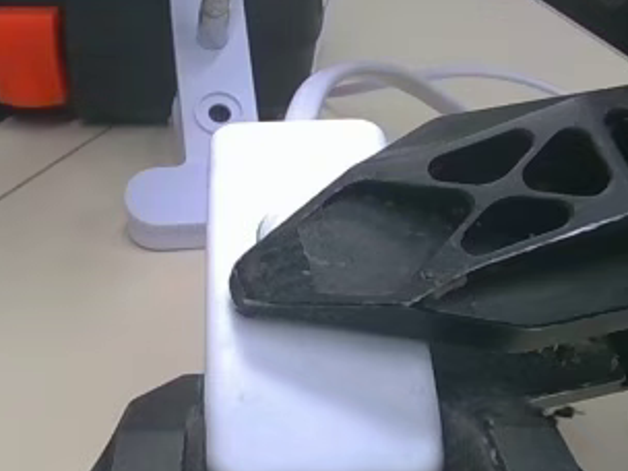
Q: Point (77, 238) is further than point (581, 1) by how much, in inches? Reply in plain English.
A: The additional distance from the camera to point (77, 238), beyond point (581, 1), is 5.2 in.
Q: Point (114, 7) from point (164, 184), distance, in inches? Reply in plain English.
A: The real-world distance between point (114, 7) and point (164, 184) is approximately 3.9 in.
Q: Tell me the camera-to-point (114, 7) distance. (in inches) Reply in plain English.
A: Along the camera's viewing axis, point (114, 7) is 13.7 in out.
